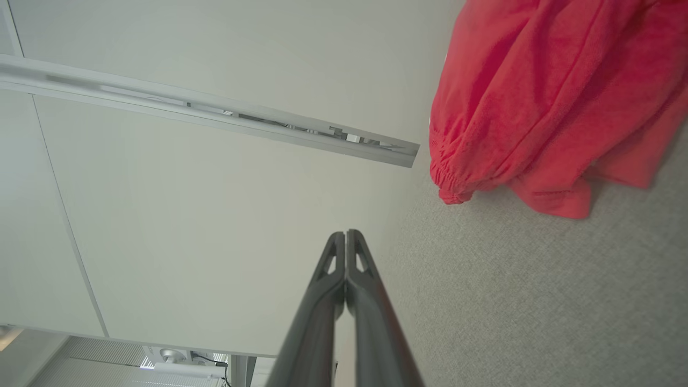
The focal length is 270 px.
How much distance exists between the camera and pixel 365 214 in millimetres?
837

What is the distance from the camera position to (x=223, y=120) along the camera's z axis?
2.228 feet

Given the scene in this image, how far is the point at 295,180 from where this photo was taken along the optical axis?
0.770 m

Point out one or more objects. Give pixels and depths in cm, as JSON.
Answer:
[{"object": "garment", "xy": [548, 91], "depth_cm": 14.7}]

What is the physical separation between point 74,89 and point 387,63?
30.29 inches

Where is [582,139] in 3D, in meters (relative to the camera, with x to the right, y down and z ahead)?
(0.129, -0.041, 0.139)

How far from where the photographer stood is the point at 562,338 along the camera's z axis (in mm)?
151

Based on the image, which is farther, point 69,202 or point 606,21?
point 69,202

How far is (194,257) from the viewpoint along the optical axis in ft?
2.849

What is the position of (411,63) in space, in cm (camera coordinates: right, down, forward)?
(16.5, -36.8, 63.9)

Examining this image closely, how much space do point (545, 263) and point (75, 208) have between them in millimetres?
1112

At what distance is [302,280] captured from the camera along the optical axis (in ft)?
3.091

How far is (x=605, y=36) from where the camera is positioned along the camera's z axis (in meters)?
0.128

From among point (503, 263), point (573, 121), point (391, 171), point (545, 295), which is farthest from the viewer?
point (391, 171)

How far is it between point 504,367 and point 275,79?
0.689m

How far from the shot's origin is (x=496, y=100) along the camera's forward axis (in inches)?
6.58

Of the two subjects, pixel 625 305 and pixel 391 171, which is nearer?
pixel 625 305

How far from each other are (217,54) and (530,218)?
0.704 metres
